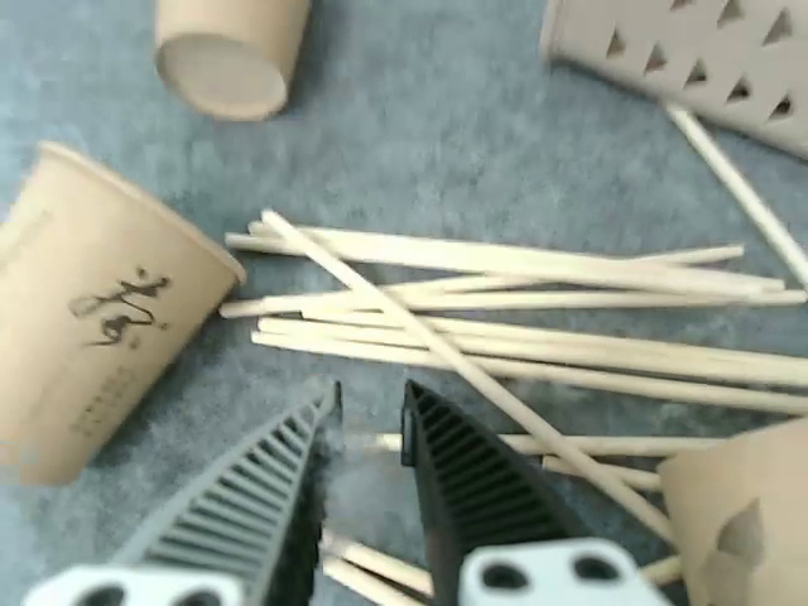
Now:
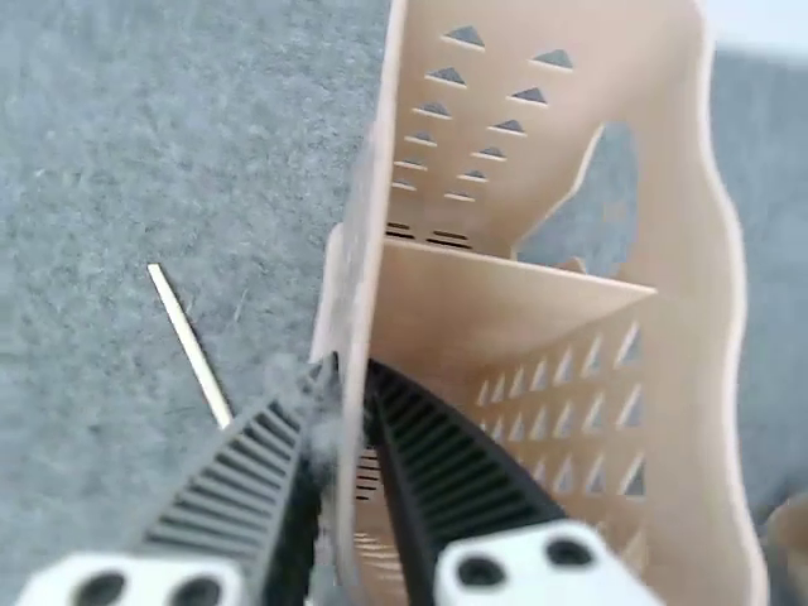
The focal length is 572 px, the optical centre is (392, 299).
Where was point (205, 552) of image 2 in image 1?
on the gripper
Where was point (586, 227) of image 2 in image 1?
out of view
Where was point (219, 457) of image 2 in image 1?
on the gripper
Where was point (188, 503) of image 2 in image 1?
on the gripper
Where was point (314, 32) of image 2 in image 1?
out of view
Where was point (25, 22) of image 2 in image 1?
out of view
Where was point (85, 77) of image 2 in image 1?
out of view
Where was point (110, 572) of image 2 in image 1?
on the gripper
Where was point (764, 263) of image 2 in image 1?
out of view
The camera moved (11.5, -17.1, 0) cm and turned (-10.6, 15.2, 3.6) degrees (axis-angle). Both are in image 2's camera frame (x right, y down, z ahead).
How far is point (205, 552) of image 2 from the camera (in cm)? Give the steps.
Match in image 1: it moves with the camera, so can't triangulate
Depth by eye ≈ 8.1 cm
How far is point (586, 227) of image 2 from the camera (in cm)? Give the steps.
Match in image 1: out of view, so can't triangulate
Depth by eye ≈ 29.5 cm
